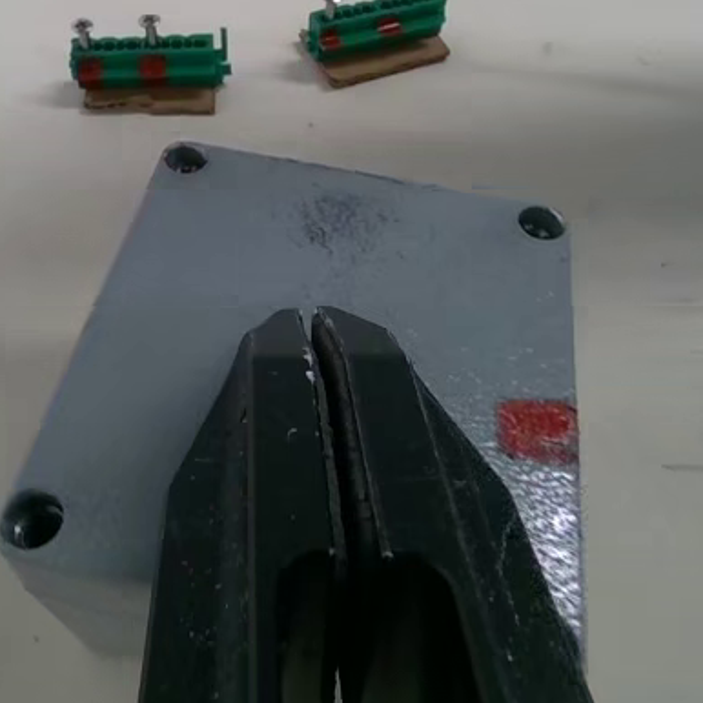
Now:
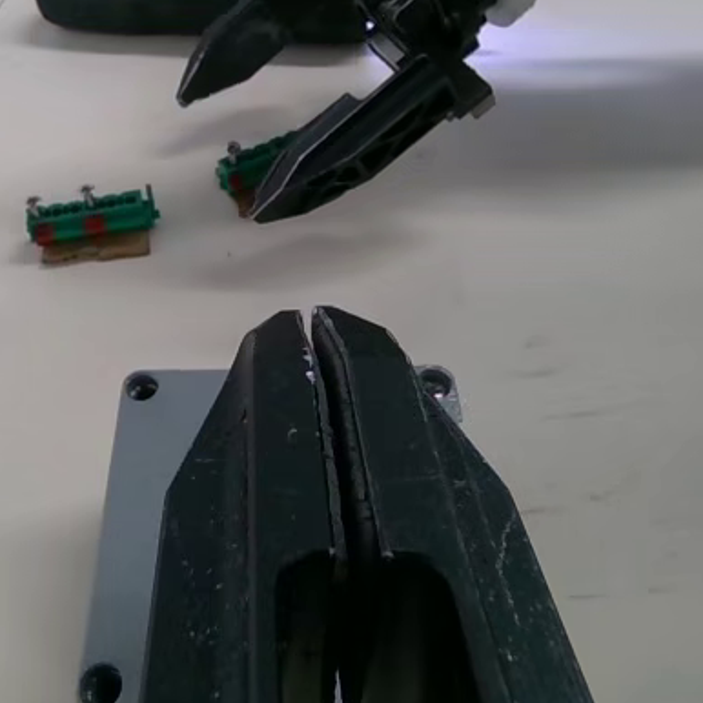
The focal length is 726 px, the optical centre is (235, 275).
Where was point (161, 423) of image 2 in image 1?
[253, 269]
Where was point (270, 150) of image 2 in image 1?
[374, 9]
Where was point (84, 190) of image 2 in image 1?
[147, 21]
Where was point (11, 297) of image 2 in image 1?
[42, 141]
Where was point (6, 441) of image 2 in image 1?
[20, 302]
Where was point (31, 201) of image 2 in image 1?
[81, 26]
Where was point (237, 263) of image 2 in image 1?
[320, 136]
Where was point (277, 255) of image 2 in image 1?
[369, 134]
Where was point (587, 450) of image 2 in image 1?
out of view
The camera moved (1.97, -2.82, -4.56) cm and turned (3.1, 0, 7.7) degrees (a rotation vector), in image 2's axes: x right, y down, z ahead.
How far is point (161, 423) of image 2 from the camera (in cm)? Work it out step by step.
In image 1: (253, 269)
Lens distortion: small
Corrected for the turn = (253, 269) rotated by (-3.1, 0, -7.7) degrees = (255, 306)
Shift in y = 306 - 423 = -117 px
Pixels from centre = 306 - 275 = 31 px
Depth = (focal length * move down - pixels from centre * move ahead) / shift = (726 * (-2.82) - 31 * (-4.56)) / (-117) = (-2047.32 - (-141.36)) / (-117) = -1905.96 / (-117) = 16.3 cm
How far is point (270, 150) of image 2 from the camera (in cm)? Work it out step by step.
In image 1: (374, 9)
Lens distortion: small
Corrected for the turn = (374, 9) rotated by (-3.1, 0, -7.7) degrees = (338, 37)
Shift in y = 37 - 150 = -113 px
Pixels from centre = 37 - 275 = -238 px
Depth = (focal length * move down - pixels from centre * move ahead) / shift = (726 * (-2.82) - (-238) * (-4.56)) / (-113) = (-2047.32 - 1085.28) / (-113) = -3132.6 / (-113) = 27.7 cm
